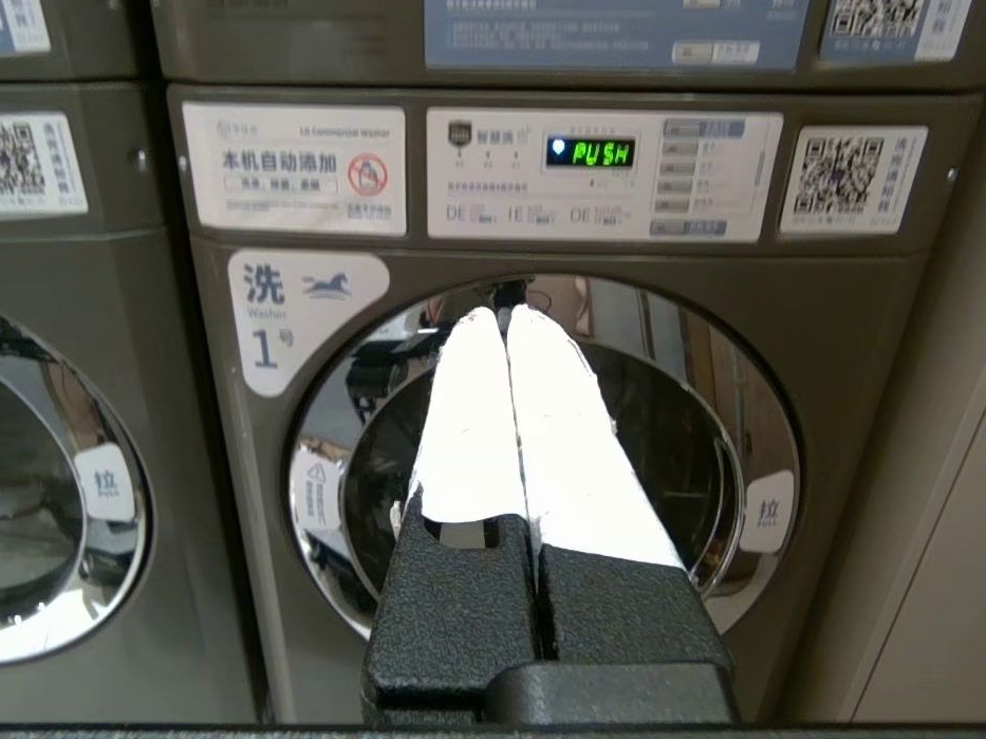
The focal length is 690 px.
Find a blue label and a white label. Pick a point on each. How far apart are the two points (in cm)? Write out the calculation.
Blue label: pixel (551, 23), depth ≈ 50.7 cm
White label: pixel (297, 166), depth ≈ 57.5 cm
Offset across the image ≈ 21.9 cm
Depth offset = 57.5 − 50.7 = 6.8 cm
Straight-line distance = √(offset across the image² + depth offset²) = √(21.9² + 6.8²) = 22.9 cm
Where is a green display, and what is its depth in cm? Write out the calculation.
Pixel: (574, 153)
Opposite edges: (546, 151), (634, 153)
Size in pixels = √((634 − 546)² + (153 − 151)²) = 88 px
Actual size ≈ 7.0 cm
Distance from the camera = focal length × actual size / size in pixels = 690 × 7.0 / 88 = 54.9 cm
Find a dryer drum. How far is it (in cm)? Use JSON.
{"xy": [691, 396], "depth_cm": 66.2}
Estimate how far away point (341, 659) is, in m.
0.85
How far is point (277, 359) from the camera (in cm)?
66.4
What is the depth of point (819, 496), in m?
0.73
